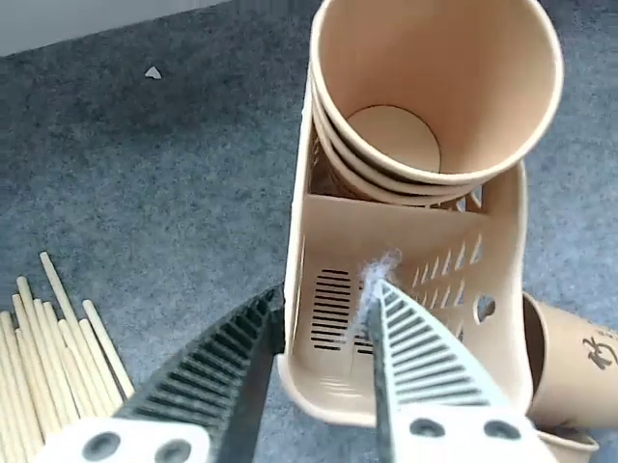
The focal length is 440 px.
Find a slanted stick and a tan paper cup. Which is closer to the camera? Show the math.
Slanted stick: pixel (93, 315), depth ≈ 27.9 cm
Tan paper cup: pixel (572, 351), depth ≈ 22.2 cm
Comparison: 22.2 < 27.9
Answer: tan paper cup
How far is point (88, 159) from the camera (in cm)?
30.5
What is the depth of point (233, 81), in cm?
32.4
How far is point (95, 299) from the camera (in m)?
0.284
